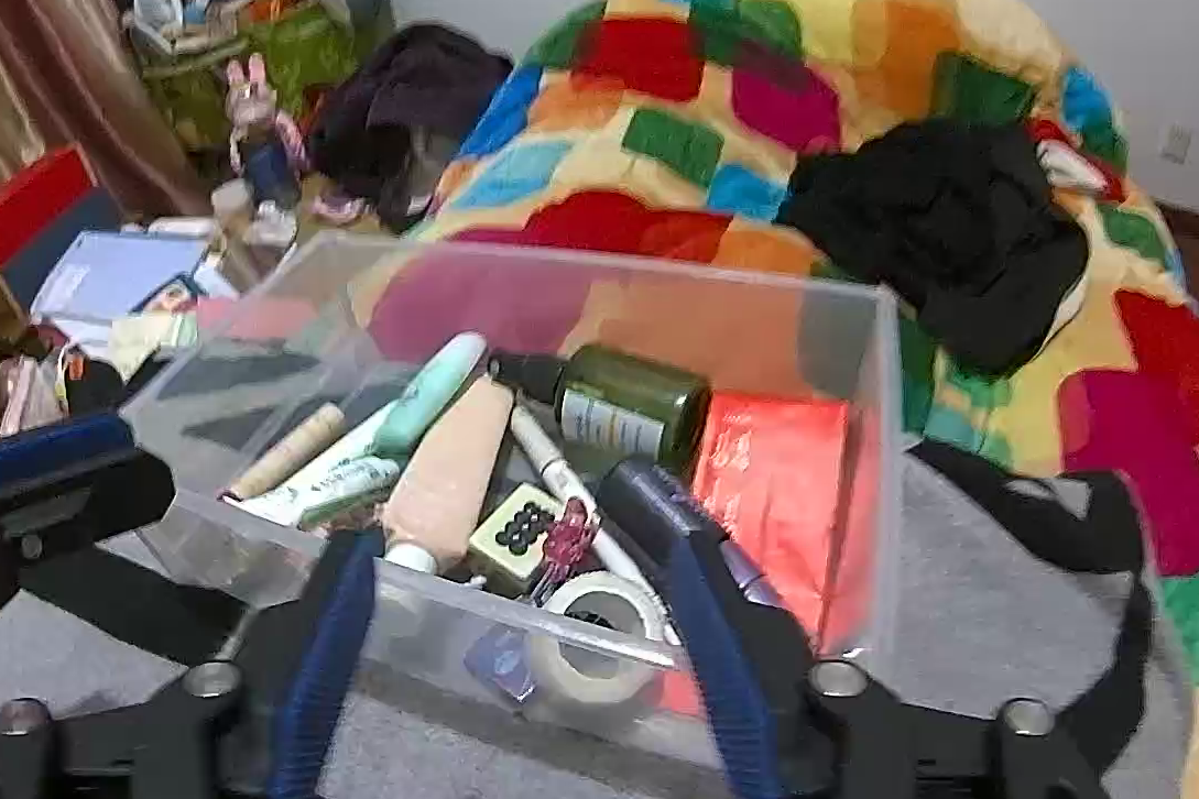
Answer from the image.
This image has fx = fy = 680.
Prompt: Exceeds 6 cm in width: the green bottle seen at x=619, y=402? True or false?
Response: False.

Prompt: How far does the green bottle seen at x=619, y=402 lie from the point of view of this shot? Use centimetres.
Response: About 25.1 cm.

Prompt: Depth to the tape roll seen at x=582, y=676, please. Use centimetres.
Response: About 15.9 cm.

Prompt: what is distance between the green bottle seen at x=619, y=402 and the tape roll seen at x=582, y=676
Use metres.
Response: About 0.115 m.

